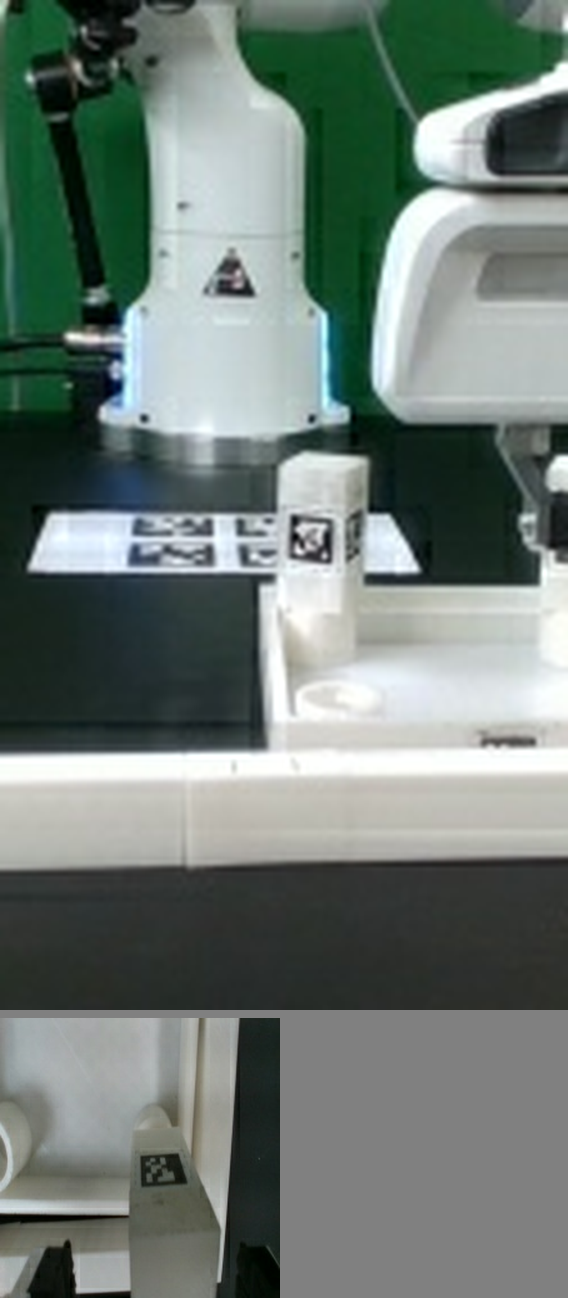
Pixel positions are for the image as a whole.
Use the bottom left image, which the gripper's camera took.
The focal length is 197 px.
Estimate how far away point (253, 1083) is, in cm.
15.9
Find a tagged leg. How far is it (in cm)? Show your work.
Pixel: (169, 1206)
Edges: (130, 1201), (209, 1201)
Span in pixels = 209 - 130 = 79 px
True span ≈ 3.1 cm
Distance = focal length × true span / span in pixels = 197 × 3.1 / 79 = 7.7 cm
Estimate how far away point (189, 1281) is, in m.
0.069
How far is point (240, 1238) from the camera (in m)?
0.183
